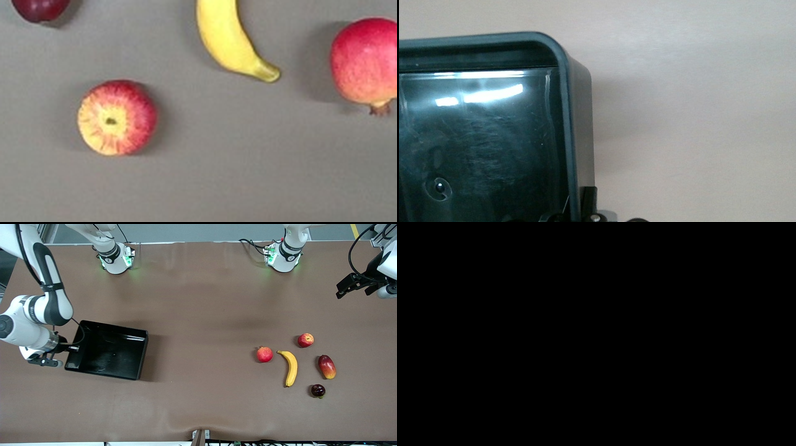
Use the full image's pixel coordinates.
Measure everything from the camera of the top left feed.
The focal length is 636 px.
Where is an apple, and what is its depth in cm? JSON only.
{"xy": [116, 118], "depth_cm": 56.7}
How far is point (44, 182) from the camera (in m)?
0.644
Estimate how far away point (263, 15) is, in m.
0.610
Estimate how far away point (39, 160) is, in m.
0.641
